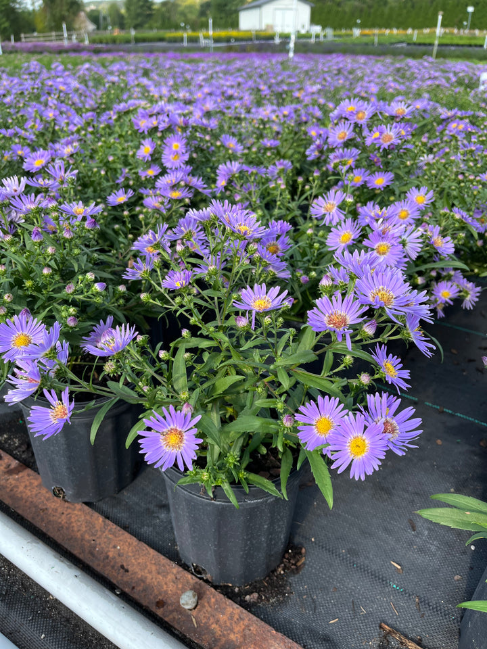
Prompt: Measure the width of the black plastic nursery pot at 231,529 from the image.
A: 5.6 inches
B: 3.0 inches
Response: A: 5.6 inches

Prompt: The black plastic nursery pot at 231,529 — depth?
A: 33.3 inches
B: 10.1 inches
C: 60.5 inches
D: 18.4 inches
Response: A: 33.3 inches

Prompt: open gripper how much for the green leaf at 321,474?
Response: 0.6 inches

